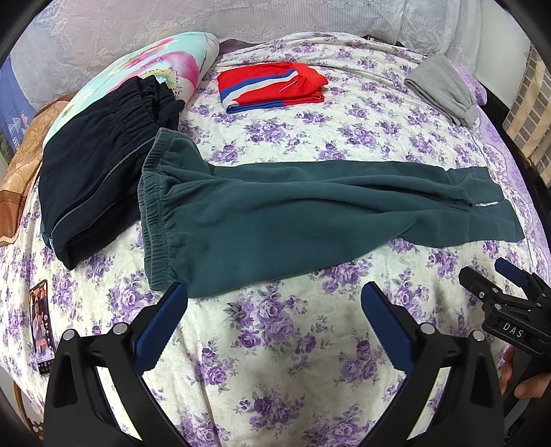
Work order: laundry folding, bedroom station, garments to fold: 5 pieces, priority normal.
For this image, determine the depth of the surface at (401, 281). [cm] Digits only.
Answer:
20.1
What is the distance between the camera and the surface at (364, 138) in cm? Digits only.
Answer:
32.1
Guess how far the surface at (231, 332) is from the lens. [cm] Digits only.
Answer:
18.5
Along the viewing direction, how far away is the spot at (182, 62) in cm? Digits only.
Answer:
31.4
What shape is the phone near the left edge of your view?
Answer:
A thin rectangle
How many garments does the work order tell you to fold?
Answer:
The work order says to fold 5 pieces.
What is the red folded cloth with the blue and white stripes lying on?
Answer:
It is lying on the white sheet with purple flowers.
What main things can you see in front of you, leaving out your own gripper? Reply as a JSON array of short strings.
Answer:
["floral sheet", "dark green cloth", "black folded cloth item", "red folded cloth", "grey folded cloth", "multicoloured pillow", "phone"]
